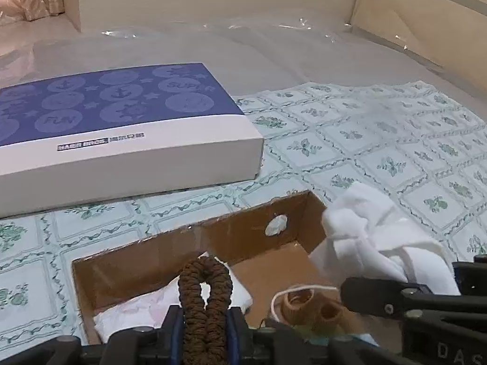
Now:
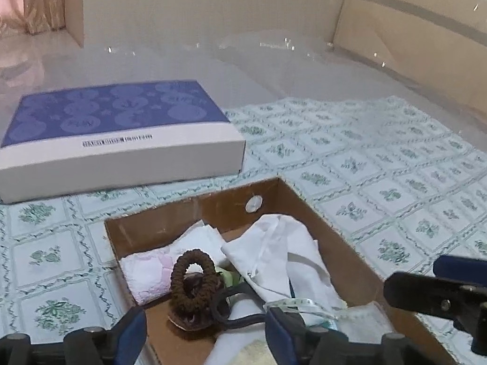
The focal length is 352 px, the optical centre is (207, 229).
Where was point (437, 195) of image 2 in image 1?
[483, 202]
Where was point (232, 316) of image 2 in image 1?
out of view
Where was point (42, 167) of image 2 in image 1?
[8, 179]
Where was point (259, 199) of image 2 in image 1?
[282, 220]
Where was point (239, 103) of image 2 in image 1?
[252, 89]
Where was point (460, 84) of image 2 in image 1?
out of view
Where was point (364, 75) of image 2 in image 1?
[388, 58]
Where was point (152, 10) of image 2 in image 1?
out of view
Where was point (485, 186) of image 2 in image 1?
out of view
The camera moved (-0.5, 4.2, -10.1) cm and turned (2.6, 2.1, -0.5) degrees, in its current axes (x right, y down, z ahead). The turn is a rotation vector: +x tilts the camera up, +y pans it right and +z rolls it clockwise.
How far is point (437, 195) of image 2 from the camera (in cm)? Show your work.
Same point in image 1: (483, 202)
Lens distortion: too large to triangulate
Estimated depth: about 54.0 cm
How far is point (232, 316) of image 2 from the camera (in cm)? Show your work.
Same point in image 1: out of view, so can't triangulate
Estimated depth: about 29.5 cm
